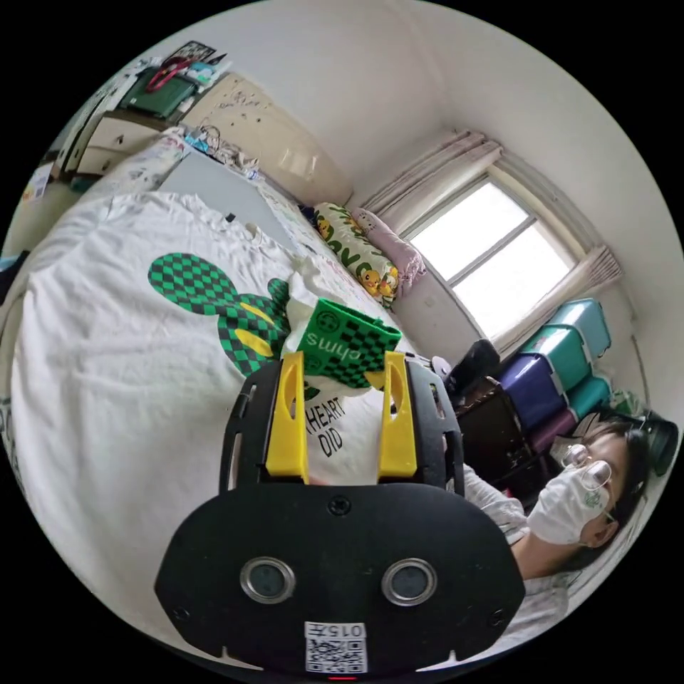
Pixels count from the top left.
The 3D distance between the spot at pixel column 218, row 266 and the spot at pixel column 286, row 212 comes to 5 feet.
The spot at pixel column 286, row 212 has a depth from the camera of 5 feet.
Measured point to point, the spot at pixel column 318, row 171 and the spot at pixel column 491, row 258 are 10 feet apart.
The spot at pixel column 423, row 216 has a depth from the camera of 9 feet.
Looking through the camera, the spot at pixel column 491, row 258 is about 8 feet away.
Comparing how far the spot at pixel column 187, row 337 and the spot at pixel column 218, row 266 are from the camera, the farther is the spot at pixel column 218, row 266.
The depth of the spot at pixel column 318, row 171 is 7 feet.
